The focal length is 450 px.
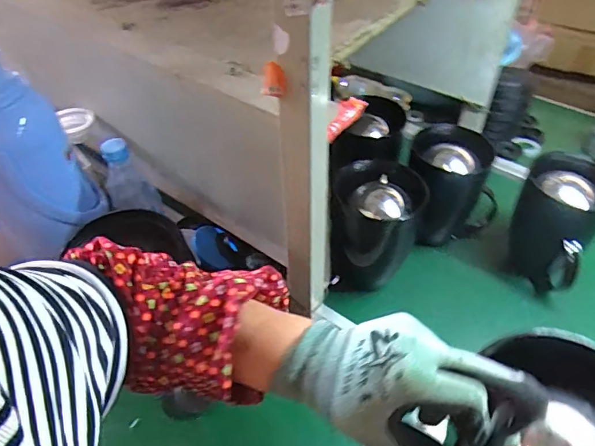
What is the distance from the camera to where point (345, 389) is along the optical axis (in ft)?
0.950

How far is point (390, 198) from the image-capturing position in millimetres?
643

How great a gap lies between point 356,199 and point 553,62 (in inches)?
57.57

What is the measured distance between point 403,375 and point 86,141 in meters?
0.770

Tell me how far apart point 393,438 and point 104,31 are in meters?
0.651

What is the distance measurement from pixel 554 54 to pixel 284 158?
156.2cm

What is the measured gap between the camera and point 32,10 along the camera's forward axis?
2.494ft

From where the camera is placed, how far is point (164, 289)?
367 millimetres

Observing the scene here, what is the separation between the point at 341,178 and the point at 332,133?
0.224m

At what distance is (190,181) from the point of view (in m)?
0.765

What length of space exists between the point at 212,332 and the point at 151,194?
20.07 inches

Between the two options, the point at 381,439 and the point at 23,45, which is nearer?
the point at 381,439

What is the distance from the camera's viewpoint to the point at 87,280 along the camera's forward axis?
1.133 feet

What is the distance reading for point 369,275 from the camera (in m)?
0.705

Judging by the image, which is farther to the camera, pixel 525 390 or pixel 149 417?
pixel 149 417

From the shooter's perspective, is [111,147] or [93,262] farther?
[111,147]

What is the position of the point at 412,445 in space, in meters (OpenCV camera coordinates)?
(0.074, 0.143, 0.284)

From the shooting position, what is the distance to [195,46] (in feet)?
1.979

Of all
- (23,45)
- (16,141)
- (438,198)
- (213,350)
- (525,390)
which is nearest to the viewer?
(525,390)

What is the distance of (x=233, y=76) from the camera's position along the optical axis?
1.789 ft

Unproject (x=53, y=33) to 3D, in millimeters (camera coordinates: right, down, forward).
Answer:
(-399, -312, 764)

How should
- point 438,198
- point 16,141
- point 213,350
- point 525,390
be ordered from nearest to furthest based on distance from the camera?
point 525,390 → point 213,350 → point 16,141 → point 438,198

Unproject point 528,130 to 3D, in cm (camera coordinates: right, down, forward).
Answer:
(55.0, -22.1, 103.8)
